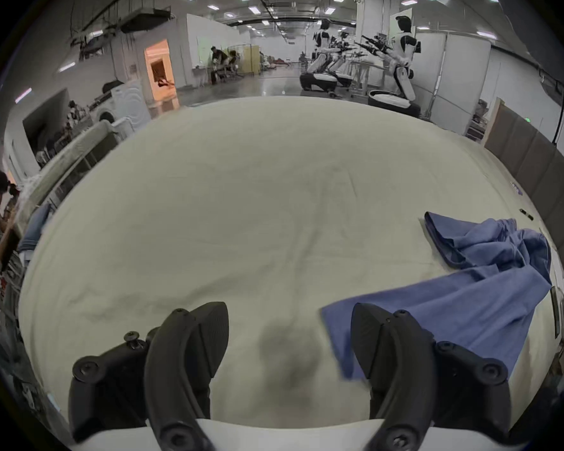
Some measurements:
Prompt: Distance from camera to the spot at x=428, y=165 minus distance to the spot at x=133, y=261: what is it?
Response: That's about 5.0 inches.

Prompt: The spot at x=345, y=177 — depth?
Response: That's 10.0 inches.

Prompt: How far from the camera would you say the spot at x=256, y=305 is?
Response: Somewhere near 5.7 inches.

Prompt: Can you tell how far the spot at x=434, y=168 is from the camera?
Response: Roughly 11.6 inches.

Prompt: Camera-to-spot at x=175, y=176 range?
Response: Its depth is about 10.9 inches.

